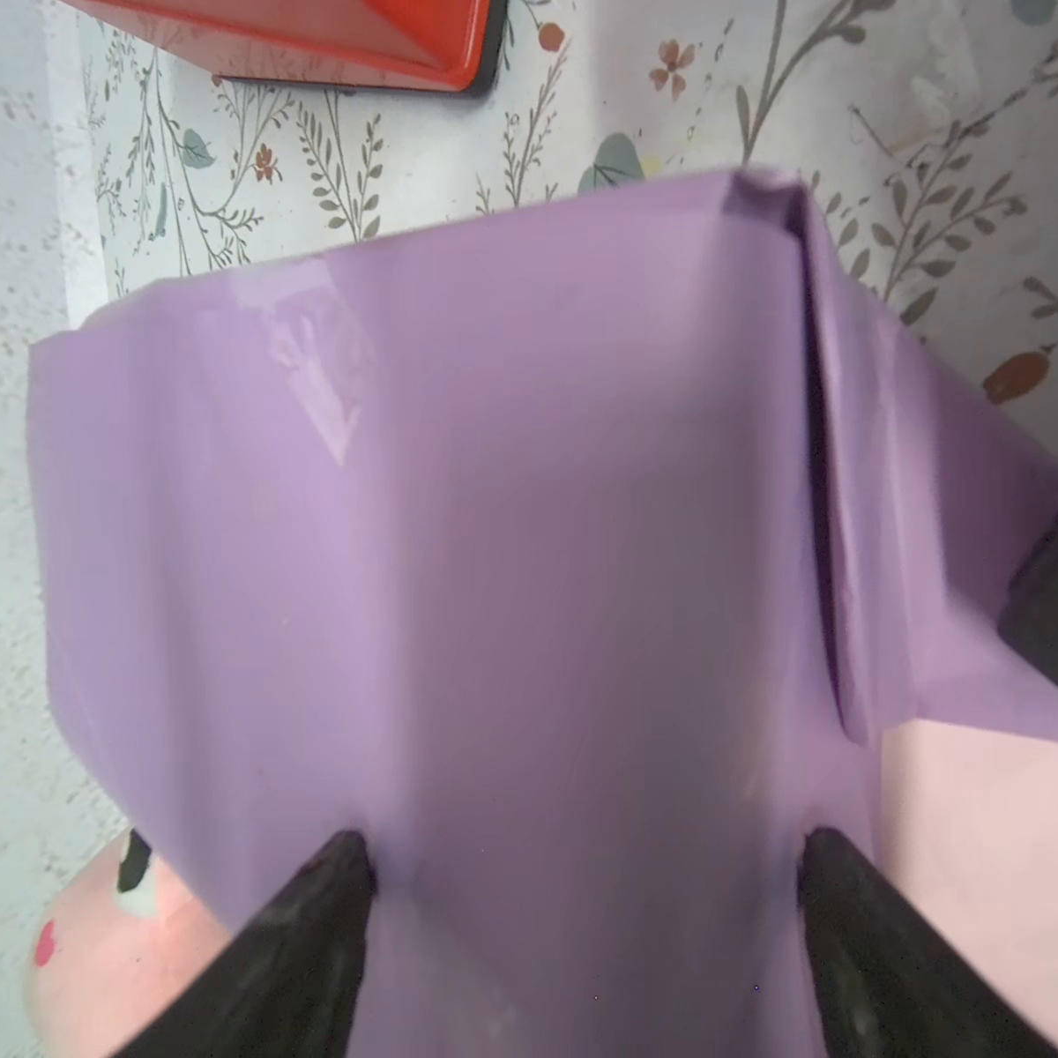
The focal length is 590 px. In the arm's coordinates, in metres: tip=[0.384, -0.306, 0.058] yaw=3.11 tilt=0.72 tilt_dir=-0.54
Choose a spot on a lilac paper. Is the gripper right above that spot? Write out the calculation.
Lilac paper: at (400, 681)
Going straight down, the gripper lands at: (733, 730)
Error right in the image ≈ -0.020 m
Error up in the image ≈ 0.029 m
Image right, in the arm's axes = (cos(yaw), sin(yaw)) = (cos(3.11), sin(3.11)) = (-1.000, 0.032)
Image up, in the arm's axes = (-sin(yaw), cos(yaw)) = (-0.032, -1.000)
Move = error right × image right + error up × image up = -0.020 × (-1.000, 0.032) + 0.029 × (-0.032, -1.000) = (0.019, -0.030) m
Target = tip + move = (0.384, -0.306) + (0.019, -0.030) = (0.403, -0.336) m
Length of the move = √(0.019² + (-0.030)²) = 0.036 m
Lined up (within 0.02 m)? 0.036 ≥ 0.02, so no
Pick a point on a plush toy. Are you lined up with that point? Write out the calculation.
Plush toy: at (130, 935)
Going straight down, the gripper lands at: (733, 730)
Error right in the image ≈ -0.213 m
Error up in the image ≈ -0.116 m
Image right, in the arm's axes = (cos(yaw), sin(yaw)) = (cos(3.11), sin(3.11)) = (-1.000, 0.032)
Image up, in the arm's axes = (-sin(yaw), cos(yaw)) = (-0.032, -1.000)
Move = error right × image right + error up × image up = -0.213 × (-1.000, 0.032) + (-0.116) × (-0.032, -1.000) = (0.217, 0.109) m
Target = tip + move = (0.384, -0.306) + (0.217, 0.109) = (0.601, -0.197) m
Length of the move = √(0.217² + 0.109²) = 0.243 m
Lined up (within 0.02 m)? 0.243 ≥ 0.02, so no
